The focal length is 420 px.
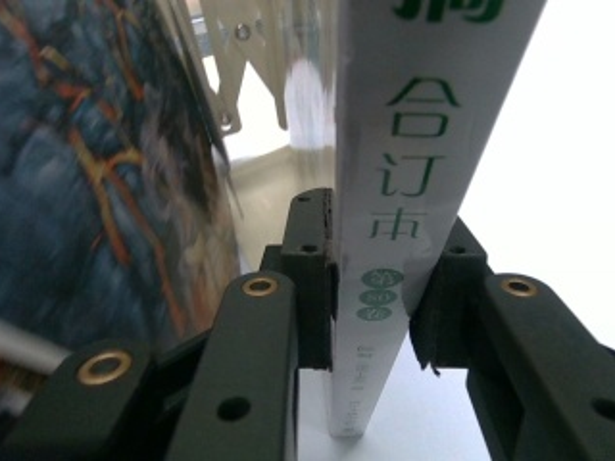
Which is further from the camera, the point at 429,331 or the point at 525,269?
the point at 525,269

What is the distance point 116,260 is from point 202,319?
6.5 centimetres

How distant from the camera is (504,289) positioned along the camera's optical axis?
7.3cm

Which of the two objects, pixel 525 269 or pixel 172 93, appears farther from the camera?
pixel 525 269

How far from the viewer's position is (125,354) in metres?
0.063

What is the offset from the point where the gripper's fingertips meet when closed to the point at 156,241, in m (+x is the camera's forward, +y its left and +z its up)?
(0.045, 0.073, -0.002)

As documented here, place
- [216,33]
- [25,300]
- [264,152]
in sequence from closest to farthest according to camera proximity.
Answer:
[25,300] < [216,33] < [264,152]

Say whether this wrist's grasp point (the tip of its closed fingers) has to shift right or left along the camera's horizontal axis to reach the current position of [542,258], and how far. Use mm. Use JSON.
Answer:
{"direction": "right", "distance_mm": 128}

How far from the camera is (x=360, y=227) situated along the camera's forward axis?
0.070 m

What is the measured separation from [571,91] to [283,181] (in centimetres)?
26.0

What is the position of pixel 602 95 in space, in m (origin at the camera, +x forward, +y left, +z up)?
(0.334, -0.251, 0.116)

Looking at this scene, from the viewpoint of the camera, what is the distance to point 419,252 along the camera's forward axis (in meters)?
0.075

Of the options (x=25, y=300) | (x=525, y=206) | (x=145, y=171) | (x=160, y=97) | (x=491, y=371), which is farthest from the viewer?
(x=525, y=206)

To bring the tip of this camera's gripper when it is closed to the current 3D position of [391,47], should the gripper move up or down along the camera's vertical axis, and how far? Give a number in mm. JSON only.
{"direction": "up", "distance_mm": 22}

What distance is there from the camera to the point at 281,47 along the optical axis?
25.6cm

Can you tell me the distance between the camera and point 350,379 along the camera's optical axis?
12.6cm

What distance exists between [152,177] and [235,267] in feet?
0.323

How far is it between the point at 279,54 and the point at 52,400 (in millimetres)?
243

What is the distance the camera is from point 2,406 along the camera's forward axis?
0.082 metres

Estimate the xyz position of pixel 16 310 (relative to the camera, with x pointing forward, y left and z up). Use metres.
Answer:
(0.092, 0.061, -0.017)

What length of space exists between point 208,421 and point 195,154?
185 mm

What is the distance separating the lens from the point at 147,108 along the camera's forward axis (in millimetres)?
169

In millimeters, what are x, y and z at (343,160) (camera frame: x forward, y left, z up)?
(60, -5, 10)

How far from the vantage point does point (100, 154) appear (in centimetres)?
13.1

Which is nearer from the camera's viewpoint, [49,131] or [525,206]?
[49,131]

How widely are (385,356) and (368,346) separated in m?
0.010

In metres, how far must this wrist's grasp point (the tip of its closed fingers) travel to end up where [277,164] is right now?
0.204
